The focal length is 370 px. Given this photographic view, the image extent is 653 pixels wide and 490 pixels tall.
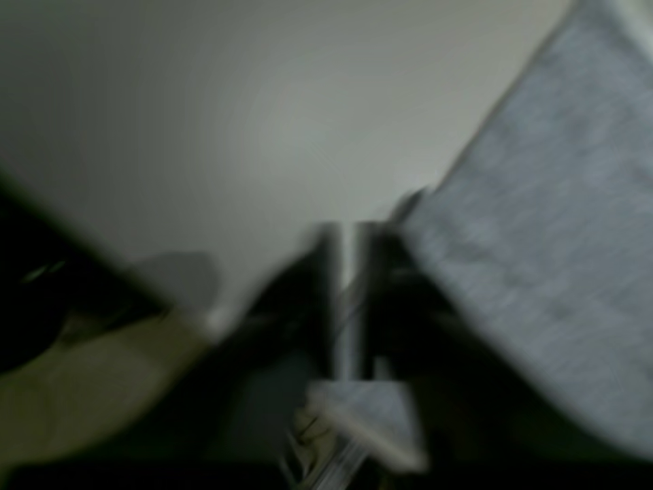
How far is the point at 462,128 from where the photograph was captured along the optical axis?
0.815 ft

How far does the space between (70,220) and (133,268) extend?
44mm

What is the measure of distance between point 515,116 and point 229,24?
0.20 meters

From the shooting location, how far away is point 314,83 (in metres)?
0.24

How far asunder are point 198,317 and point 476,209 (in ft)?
0.61

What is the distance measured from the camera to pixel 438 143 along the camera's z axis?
0.805 feet

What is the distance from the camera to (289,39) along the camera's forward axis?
24.4 centimetres

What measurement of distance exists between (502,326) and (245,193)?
185 mm

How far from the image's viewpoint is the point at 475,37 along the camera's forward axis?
10.14 inches

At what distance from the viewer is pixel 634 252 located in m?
0.26

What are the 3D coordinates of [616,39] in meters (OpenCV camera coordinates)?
(0.227, -0.161, 0.270)

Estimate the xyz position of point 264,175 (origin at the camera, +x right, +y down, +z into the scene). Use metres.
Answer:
(-0.037, -0.043, 0.231)

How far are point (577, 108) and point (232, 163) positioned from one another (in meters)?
0.25

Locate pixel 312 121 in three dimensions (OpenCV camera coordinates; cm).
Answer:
(-0.8, -7.9, 23.8)

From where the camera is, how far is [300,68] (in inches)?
9.53

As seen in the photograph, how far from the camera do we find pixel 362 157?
0.24 meters

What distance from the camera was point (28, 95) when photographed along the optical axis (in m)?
0.23

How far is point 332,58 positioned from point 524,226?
171mm
